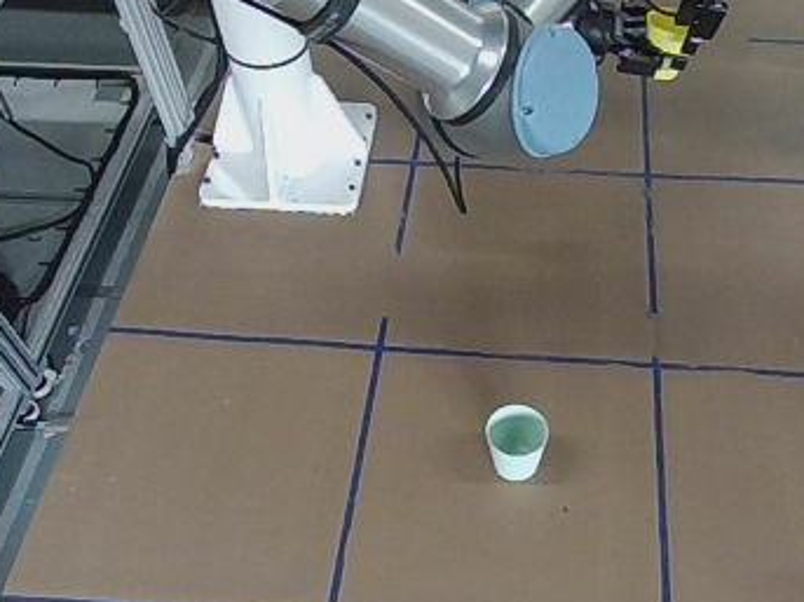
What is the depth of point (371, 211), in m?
1.410
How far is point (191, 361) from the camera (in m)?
1.242
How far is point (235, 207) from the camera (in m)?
1.410
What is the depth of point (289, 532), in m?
1.089
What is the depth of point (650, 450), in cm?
115.8
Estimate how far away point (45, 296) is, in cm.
225.5
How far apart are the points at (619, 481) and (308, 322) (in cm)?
51.1
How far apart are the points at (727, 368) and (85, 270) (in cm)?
186.2
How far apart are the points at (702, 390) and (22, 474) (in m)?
1.690
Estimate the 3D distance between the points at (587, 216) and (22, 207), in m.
1.820
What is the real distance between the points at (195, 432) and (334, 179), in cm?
50.5
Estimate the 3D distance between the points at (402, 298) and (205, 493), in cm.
40.6
